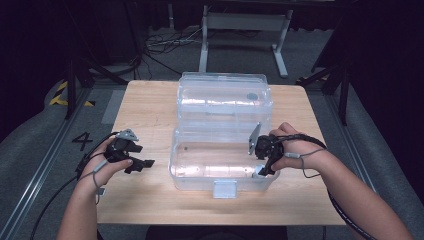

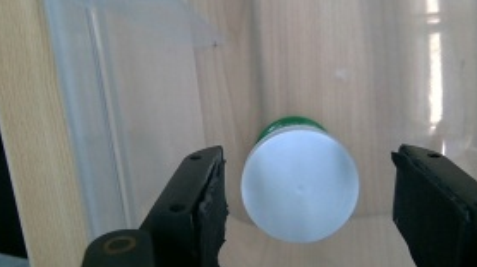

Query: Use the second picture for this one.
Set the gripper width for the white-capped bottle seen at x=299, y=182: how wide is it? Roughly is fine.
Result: 40 mm
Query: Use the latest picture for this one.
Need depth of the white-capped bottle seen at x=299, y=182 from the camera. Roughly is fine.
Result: 125 mm
